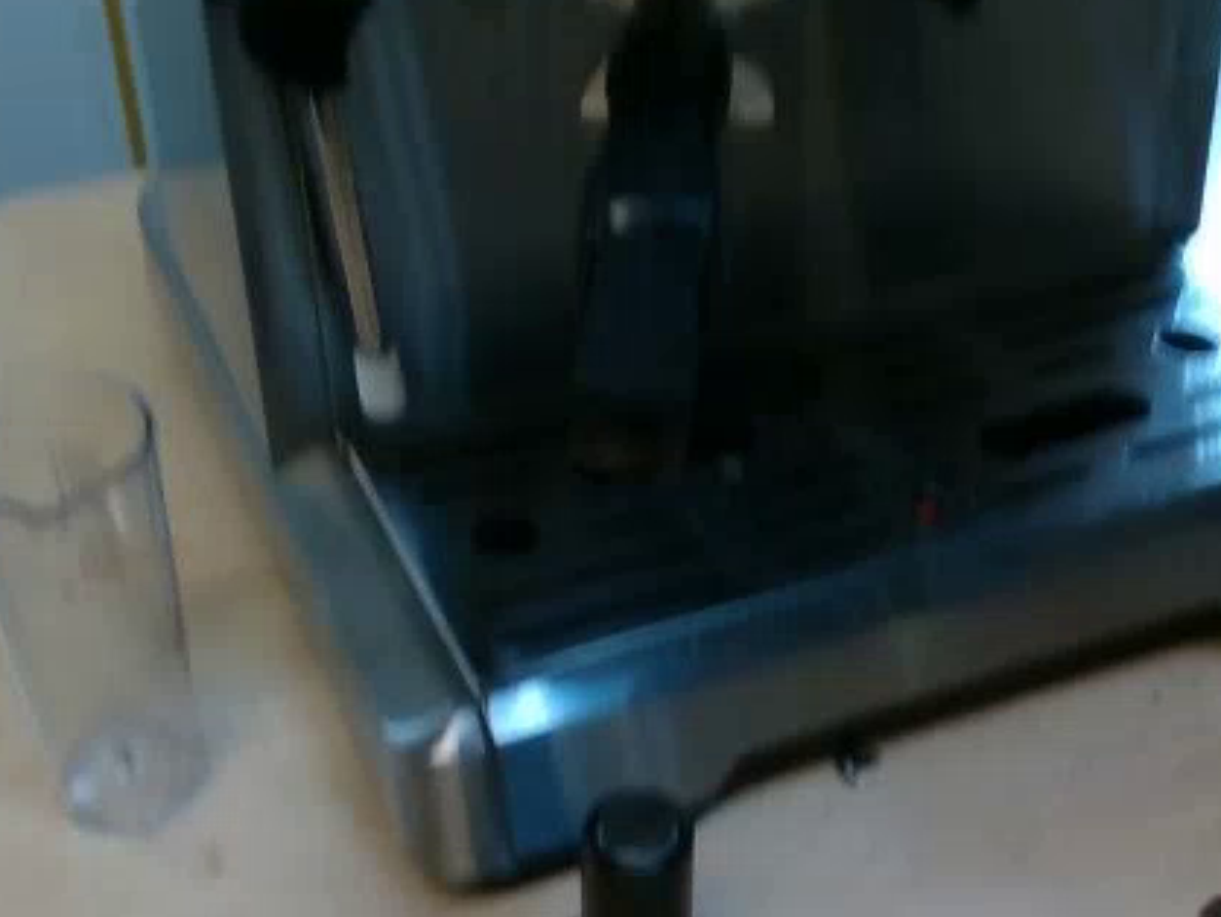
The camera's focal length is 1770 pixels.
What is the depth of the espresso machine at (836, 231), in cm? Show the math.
True size ≈ 31.9 cm
Edge pixels: (237, 431), (1213, 107)
Size in pixels = √((1213 - 237)² + (431 - 107)²) = 1028 px
Distance = focal length · true size / size in pixels = 1770 · 31.9 / 1028 = 54.9 cm
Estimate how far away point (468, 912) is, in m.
0.451
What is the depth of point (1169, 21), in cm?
53.1
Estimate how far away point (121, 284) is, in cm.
66.5
